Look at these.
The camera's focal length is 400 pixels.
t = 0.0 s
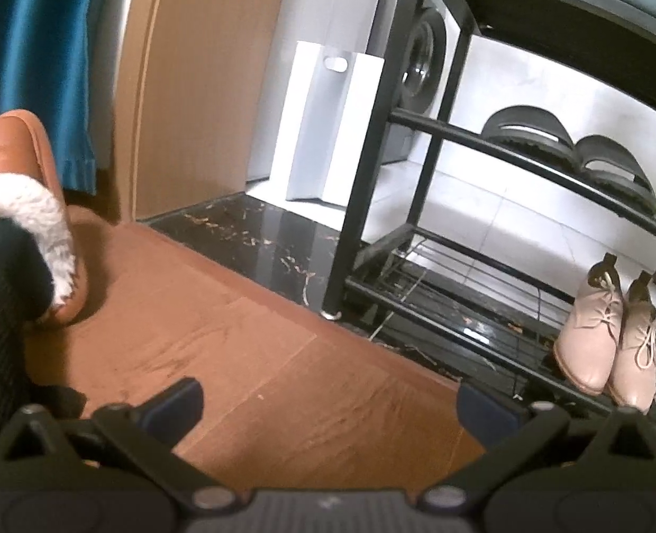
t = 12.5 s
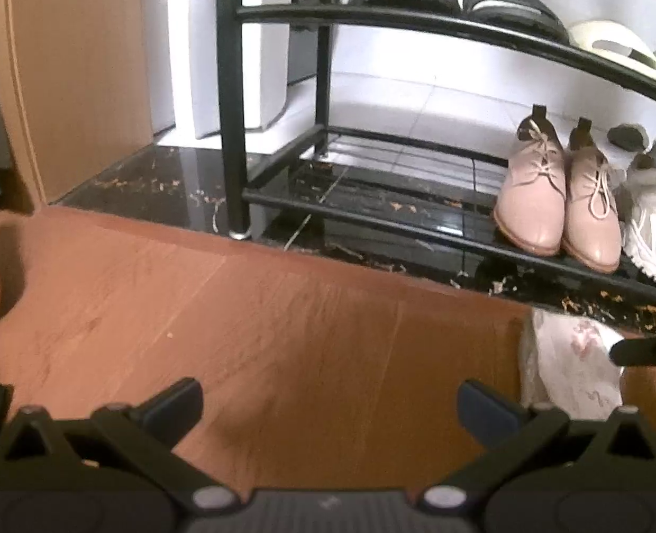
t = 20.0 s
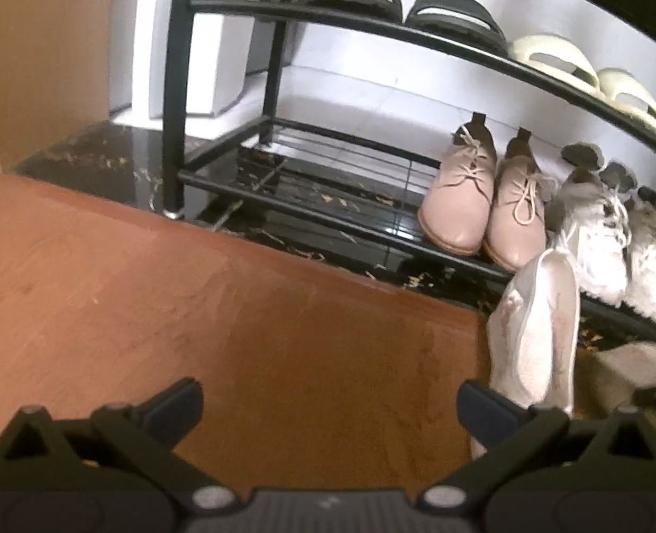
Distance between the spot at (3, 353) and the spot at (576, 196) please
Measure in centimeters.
Straight line: 69.2 cm.
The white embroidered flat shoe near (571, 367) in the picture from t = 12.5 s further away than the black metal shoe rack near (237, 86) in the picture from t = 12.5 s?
no
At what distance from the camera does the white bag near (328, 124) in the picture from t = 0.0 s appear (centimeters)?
Looks like 78.4 cm.
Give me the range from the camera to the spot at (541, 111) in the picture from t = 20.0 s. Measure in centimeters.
I'd say 145.2 cm.
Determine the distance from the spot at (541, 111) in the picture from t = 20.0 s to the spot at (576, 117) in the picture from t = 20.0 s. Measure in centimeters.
My estimate is 16.9 cm.
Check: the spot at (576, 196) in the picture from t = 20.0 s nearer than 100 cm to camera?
yes
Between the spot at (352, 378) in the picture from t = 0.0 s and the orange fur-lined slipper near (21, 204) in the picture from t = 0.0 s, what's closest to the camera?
The orange fur-lined slipper near (21, 204) in the picture from t = 0.0 s is in front.
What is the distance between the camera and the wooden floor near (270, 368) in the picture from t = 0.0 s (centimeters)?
Approximately 38.2 cm.
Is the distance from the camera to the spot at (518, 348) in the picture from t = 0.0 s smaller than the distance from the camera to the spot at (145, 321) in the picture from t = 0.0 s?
no
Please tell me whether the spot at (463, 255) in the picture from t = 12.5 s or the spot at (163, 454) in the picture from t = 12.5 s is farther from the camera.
Looks like the spot at (463, 255) in the picture from t = 12.5 s.
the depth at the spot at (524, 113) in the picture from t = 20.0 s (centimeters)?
148.4 cm from the camera.
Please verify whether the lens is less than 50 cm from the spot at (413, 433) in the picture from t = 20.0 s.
yes
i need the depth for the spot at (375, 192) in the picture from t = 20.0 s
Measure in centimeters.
Roughly 61.3 cm from the viewpoint.
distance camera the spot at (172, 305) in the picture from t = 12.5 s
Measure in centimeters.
It's roughly 35.2 cm from the lens.
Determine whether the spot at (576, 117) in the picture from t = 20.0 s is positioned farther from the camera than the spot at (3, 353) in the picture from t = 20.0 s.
yes
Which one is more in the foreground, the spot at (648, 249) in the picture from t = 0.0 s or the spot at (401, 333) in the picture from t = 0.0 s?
Looks like the spot at (401, 333) in the picture from t = 0.0 s.
